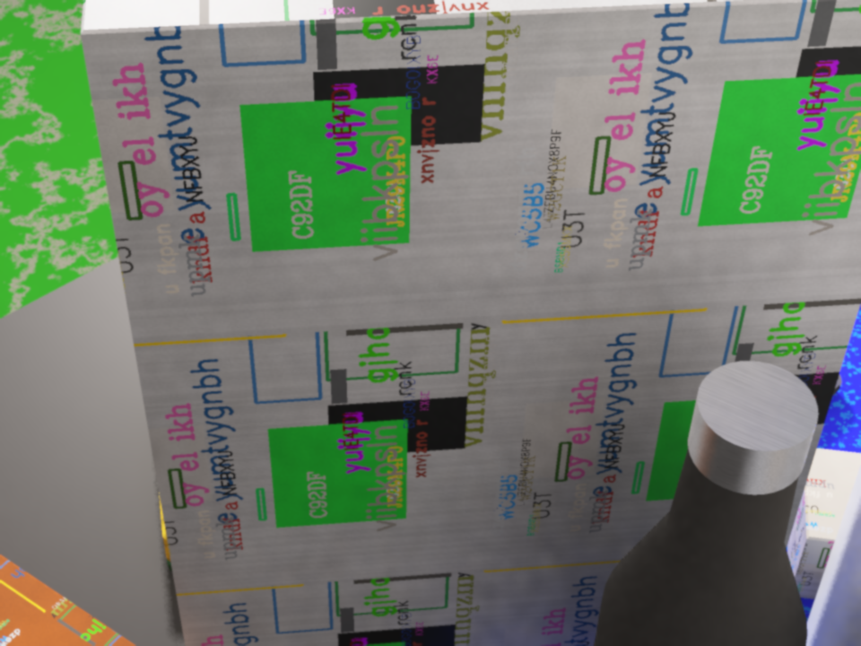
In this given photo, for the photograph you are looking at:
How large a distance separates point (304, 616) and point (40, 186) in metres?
1.512

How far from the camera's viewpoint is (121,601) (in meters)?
0.621

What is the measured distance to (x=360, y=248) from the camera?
42.2cm

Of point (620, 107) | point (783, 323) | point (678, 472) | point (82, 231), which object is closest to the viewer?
point (620, 107)

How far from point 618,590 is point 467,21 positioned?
0.566 ft

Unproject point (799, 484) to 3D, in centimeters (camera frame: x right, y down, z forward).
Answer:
(12.4, 5.4, 52.0)

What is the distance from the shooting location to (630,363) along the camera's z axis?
467 millimetres

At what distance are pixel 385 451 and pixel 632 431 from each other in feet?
0.257

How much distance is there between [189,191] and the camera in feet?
1.319

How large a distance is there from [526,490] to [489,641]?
88mm

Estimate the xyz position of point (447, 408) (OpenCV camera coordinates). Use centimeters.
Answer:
(0.5, 2.6, 47.3)

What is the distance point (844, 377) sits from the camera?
0.710 m

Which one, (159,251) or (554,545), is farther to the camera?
(554,545)

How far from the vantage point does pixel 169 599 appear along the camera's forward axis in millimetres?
622

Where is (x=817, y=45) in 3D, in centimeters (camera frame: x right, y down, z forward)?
(9.7, -7.0, 38.9)

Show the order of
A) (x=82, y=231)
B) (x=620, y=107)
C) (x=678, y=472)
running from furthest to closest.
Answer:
(x=82, y=231) → (x=678, y=472) → (x=620, y=107)

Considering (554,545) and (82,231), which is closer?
(554,545)

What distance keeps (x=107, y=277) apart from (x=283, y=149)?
0.376 m

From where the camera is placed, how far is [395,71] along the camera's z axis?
1.252 feet

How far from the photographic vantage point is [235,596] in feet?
1.743

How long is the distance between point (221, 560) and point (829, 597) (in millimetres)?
213

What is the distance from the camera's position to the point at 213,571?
1.706 ft

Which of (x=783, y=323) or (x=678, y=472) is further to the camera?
(x=678, y=472)
